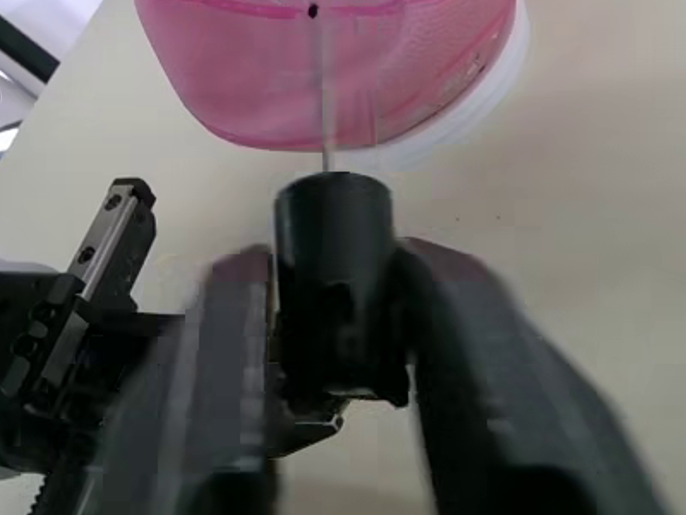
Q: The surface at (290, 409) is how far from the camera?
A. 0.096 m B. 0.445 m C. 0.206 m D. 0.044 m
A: A.
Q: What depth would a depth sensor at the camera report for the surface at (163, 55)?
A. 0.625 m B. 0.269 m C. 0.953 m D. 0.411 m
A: B.
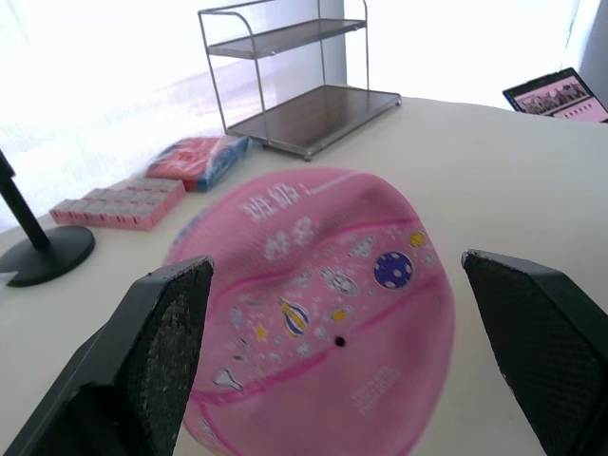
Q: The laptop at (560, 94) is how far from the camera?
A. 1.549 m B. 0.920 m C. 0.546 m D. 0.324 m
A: B.
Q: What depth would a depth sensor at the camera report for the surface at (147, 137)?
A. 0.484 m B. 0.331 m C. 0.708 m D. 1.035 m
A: C.
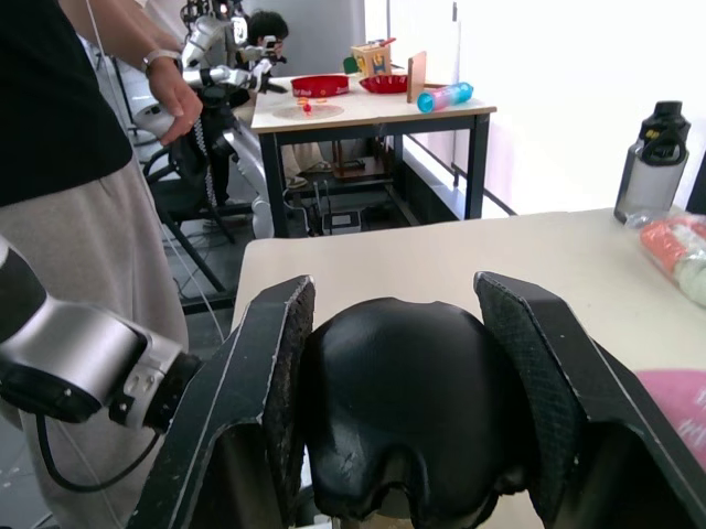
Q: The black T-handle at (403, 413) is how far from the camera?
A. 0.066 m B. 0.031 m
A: A.
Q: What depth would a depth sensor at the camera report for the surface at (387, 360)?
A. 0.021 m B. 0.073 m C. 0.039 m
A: B.
